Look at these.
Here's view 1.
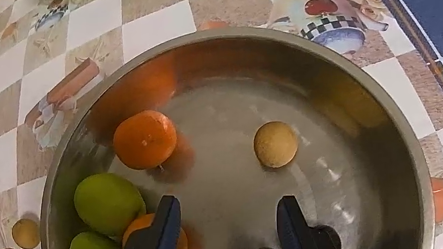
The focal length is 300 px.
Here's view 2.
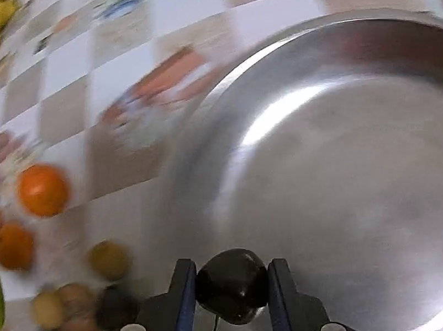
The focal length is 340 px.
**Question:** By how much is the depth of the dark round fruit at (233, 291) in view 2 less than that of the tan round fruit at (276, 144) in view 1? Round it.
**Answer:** 6cm

